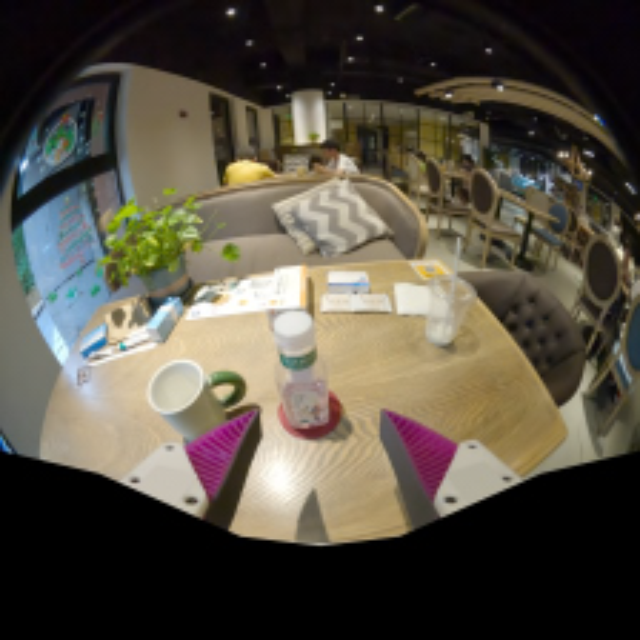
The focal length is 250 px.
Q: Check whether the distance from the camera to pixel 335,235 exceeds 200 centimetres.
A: Nope
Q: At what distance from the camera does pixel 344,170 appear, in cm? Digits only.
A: 234.9
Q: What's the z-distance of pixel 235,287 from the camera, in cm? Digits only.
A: 60.6
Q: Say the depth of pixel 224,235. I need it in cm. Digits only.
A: 140.8
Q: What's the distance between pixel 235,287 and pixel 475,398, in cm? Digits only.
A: 57.7
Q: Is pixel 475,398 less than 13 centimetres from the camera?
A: Nope
